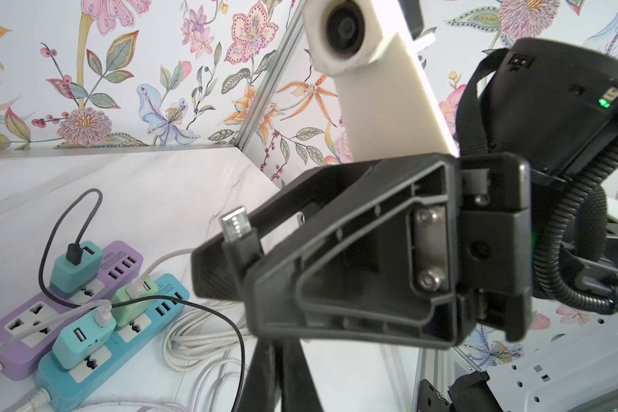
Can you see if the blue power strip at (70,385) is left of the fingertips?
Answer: Yes.
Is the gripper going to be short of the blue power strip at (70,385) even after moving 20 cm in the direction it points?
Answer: No.
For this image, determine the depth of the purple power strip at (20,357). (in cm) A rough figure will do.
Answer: 24
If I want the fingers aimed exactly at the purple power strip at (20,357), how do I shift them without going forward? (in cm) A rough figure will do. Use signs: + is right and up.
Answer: -23, -14
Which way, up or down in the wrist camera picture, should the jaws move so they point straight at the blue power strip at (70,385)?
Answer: down
